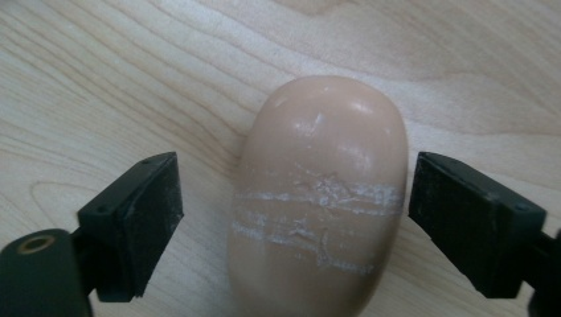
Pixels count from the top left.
> What's the range from the camera to the spot at pixel <205, 225>? Give it in cm. Just the number.
11.8
> How far from the camera would you say the spot at pixel <393, 175> is? Give it in cm. Just the number.
8.0
> Straight-line distance, the spot at pixel <442, 281> to the spot at pixel <256, 165>? Give it in cm. Just the number.
9.4
> What is the depth value of the spot at pixel <442, 281>? Give it in cm. Just the number.
11.6
> does the spot at pixel <250, 276> sit further than 6 centimetres away from the lens
yep
